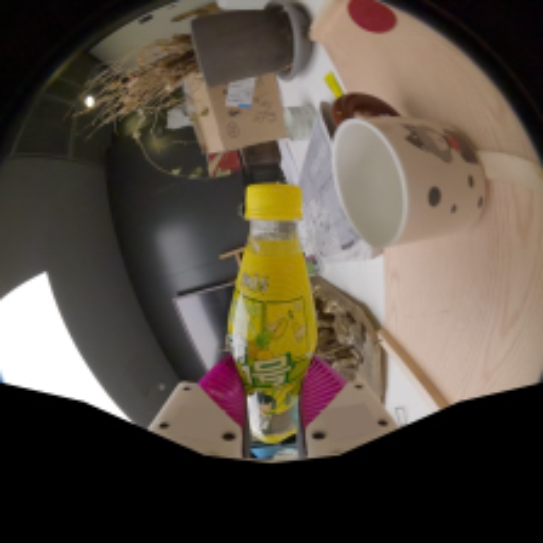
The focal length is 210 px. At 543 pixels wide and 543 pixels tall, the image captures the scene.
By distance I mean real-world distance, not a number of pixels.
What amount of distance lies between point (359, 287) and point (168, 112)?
234.0 centimetres

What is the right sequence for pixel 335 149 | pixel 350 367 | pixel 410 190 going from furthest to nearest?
pixel 350 367, pixel 335 149, pixel 410 190

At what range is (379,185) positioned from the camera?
146 mm

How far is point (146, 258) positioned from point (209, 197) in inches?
42.91

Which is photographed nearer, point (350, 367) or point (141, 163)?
point (350, 367)

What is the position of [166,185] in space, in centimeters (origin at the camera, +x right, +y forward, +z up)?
(-124.5, 212.6, 100.4)

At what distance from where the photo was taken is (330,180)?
0.383m

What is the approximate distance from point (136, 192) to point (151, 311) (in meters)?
1.558

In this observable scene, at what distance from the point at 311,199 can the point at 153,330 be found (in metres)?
2.849

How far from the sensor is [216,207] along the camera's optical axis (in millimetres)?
2234

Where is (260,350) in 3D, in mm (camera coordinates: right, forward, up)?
(-6, 104, -41)

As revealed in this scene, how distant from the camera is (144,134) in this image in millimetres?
1909

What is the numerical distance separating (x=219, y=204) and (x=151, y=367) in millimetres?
2200

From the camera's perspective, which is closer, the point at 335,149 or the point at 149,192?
the point at 335,149

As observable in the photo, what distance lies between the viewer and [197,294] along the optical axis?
2383 mm

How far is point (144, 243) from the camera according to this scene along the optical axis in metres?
2.262

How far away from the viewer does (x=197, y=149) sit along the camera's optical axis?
2039 millimetres

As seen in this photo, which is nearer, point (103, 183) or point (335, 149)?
point (335, 149)

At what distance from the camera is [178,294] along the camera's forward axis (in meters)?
2.445

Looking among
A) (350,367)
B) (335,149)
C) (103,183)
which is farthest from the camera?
(103,183)

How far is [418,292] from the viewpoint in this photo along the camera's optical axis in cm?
22.2

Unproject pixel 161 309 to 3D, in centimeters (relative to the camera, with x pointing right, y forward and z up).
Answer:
(-144.6, 247.4, -50.0)

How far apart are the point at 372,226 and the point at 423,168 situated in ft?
0.230
